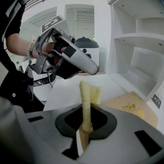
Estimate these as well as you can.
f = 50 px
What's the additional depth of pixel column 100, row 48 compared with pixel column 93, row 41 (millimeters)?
276 millimetres
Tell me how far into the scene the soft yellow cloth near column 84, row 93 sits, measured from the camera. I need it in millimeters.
94 millimetres
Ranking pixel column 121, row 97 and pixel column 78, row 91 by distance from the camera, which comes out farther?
Pixel column 78, row 91
